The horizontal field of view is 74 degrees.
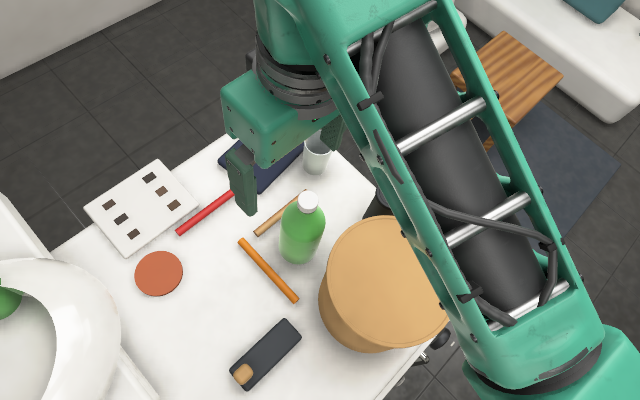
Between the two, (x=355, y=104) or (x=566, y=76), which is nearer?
(x=355, y=104)

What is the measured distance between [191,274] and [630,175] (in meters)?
2.220

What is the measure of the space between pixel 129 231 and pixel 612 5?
8.016ft

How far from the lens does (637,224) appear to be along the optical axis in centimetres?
196.9

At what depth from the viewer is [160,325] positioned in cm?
73.9

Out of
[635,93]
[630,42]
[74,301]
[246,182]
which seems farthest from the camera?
[630,42]

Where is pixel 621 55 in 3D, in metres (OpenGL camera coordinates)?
(1.521, 0.729, -2.124)

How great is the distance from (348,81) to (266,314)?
0.646 metres

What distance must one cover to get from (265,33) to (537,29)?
2.360 meters

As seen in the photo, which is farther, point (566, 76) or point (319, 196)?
point (566, 76)

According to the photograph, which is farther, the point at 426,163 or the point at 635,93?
the point at 635,93

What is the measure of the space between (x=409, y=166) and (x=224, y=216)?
26.49 inches

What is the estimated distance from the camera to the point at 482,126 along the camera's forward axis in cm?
207.4

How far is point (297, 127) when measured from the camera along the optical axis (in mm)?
301

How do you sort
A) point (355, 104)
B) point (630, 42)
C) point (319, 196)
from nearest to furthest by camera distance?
point (355, 104)
point (319, 196)
point (630, 42)

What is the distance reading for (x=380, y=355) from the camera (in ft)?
2.503

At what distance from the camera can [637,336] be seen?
173.6 cm

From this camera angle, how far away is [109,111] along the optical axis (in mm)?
1884

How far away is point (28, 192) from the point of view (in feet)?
5.523

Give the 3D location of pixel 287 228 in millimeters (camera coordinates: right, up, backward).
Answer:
(-53, -47, -687)

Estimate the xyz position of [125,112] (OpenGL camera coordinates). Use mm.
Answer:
(-874, 393, -1892)

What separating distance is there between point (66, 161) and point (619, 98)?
2559mm

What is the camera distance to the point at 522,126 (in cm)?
210.5
